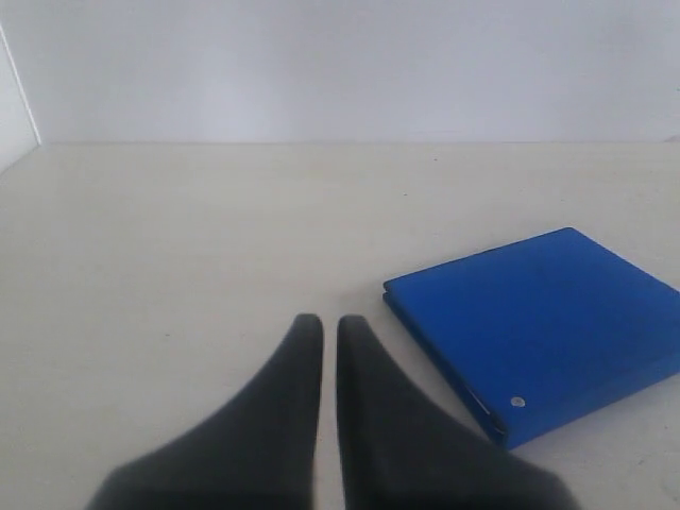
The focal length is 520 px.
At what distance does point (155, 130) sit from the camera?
2.274 ft

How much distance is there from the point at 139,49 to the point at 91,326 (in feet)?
1.236

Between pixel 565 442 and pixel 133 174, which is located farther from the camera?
pixel 133 174

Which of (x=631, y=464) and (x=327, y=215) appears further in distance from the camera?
(x=327, y=215)

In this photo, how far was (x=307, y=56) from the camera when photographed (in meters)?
0.626

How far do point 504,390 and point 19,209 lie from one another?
518 millimetres

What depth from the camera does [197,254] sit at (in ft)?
1.571

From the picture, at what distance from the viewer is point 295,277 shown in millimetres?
444

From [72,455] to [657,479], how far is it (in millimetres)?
325

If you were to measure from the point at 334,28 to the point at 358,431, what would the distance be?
59.7 centimetres

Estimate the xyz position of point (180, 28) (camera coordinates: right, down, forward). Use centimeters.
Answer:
(-18.5, -23.8, 61.7)

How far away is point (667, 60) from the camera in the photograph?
0.603 m

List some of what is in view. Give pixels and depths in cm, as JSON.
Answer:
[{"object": "binder", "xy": [542, 319], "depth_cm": 36.4}]

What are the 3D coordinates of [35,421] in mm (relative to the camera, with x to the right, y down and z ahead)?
(-188, 118, 329)

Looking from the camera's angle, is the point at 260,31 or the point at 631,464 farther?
the point at 260,31

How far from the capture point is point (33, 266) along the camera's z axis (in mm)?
473

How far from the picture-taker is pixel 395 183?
58.6 cm

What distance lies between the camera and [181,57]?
2.090ft
